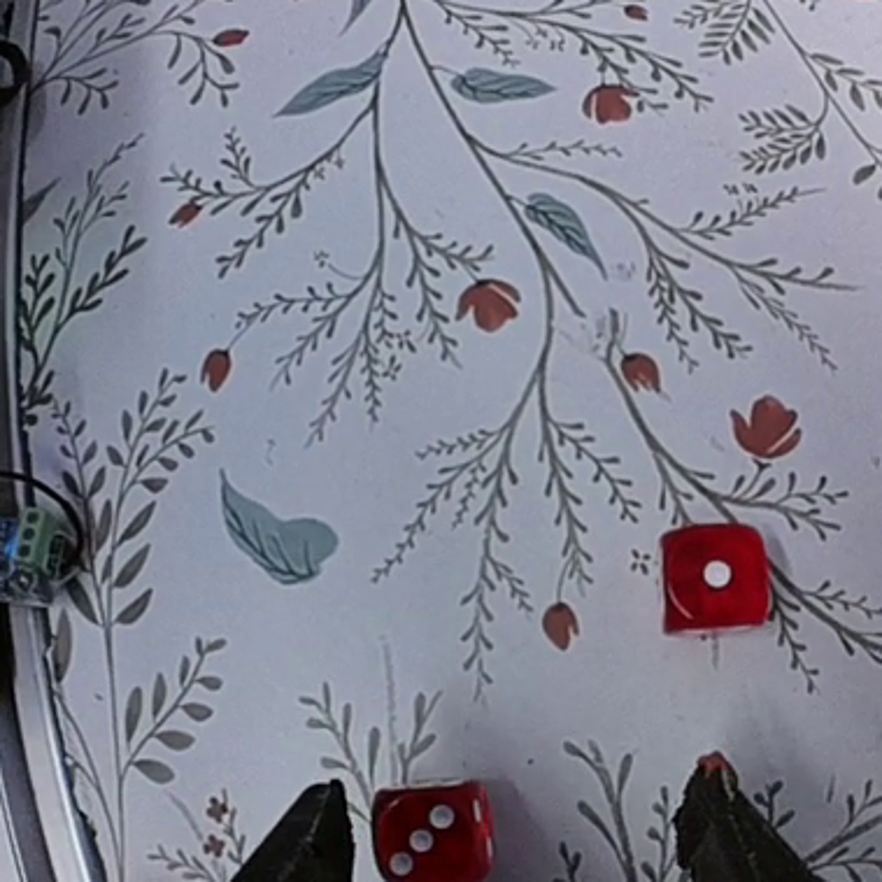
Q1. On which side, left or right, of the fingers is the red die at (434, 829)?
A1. Left.

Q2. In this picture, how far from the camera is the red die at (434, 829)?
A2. About 4.1 inches.

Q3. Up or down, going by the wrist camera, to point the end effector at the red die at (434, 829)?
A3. Down.

